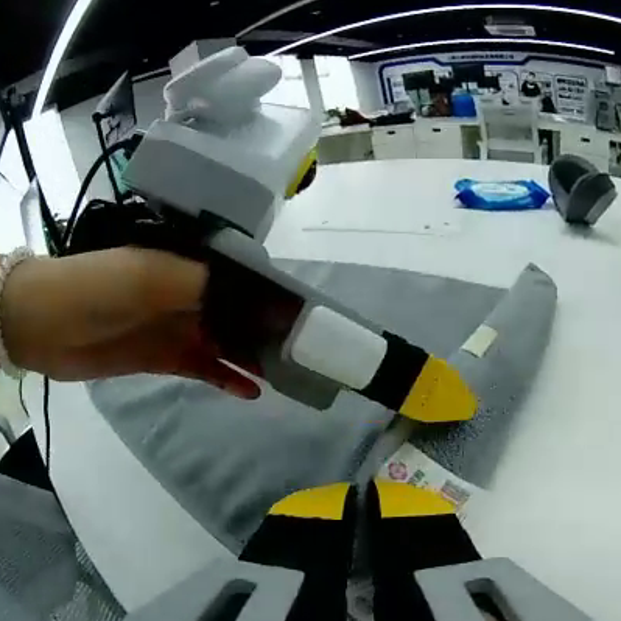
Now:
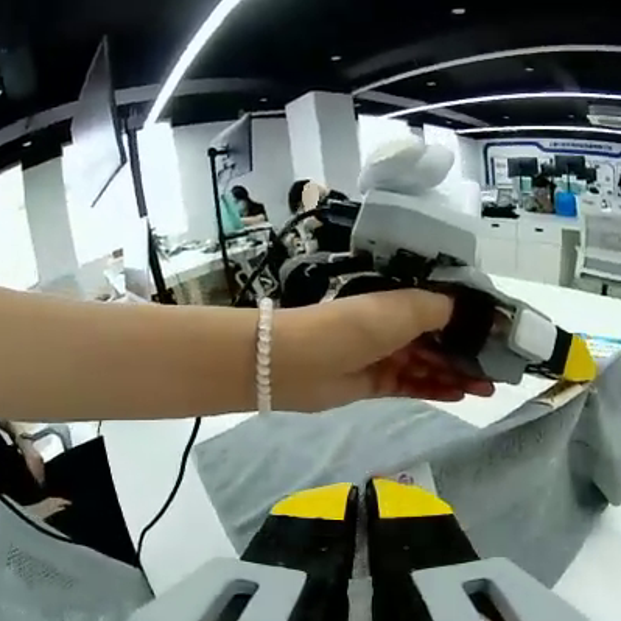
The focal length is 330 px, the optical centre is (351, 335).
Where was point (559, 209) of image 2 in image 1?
[457, 110]
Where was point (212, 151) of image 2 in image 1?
[97, 116]
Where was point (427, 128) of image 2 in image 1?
[317, 59]
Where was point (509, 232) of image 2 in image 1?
[406, 136]
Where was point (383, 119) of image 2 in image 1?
[270, 55]
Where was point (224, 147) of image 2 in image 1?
[108, 109]
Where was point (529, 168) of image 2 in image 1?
[426, 81]
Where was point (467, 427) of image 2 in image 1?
[350, 263]
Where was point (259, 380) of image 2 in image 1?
moved
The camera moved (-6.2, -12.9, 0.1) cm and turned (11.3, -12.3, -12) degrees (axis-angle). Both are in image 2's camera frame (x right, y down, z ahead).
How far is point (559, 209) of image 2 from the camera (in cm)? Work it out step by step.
Match in image 1: (457, 110)
Lens distortion: too large to triangulate
Estimated depth ≈ 274.8 cm
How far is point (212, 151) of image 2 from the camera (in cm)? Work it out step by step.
Match in image 1: (97, 116)
Lens distortion: too large to triangulate
Estimated depth ≈ 166.5 cm
